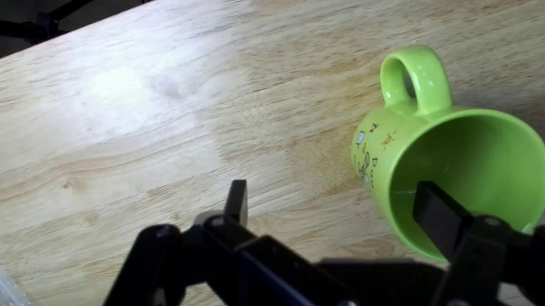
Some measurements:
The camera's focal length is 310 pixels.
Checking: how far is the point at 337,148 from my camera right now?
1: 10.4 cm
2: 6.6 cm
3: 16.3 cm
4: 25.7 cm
4: 25.7 cm
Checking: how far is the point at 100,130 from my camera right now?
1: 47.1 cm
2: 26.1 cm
2: 26.1 cm
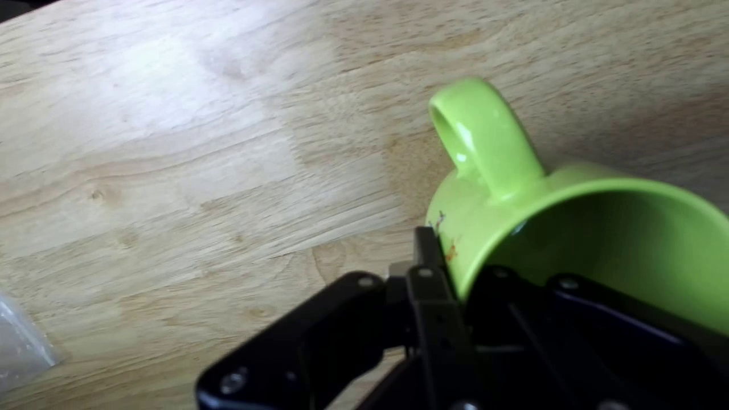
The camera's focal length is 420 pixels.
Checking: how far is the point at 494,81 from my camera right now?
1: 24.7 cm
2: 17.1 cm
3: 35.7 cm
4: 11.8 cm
1: 24.7 cm
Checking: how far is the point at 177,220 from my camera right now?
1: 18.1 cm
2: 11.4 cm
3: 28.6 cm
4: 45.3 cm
3: 28.6 cm
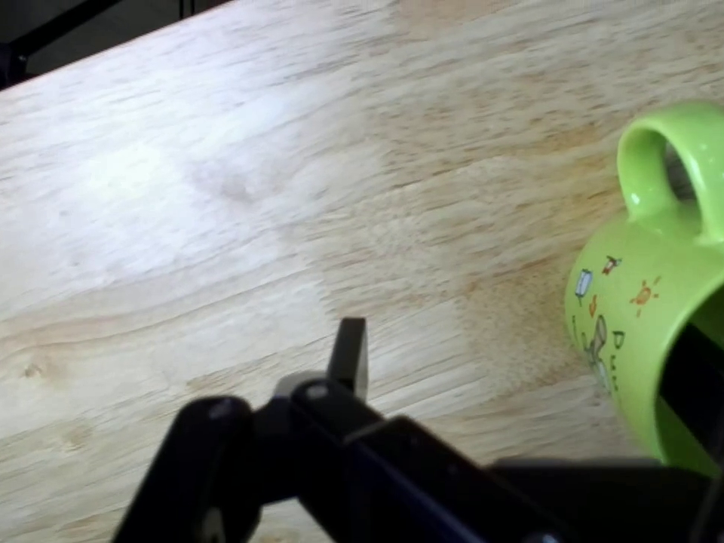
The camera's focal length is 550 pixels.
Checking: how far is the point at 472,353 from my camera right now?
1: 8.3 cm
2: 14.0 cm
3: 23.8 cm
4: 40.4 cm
3: 23.8 cm
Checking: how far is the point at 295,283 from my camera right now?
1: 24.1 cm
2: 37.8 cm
1: 24.1 cm
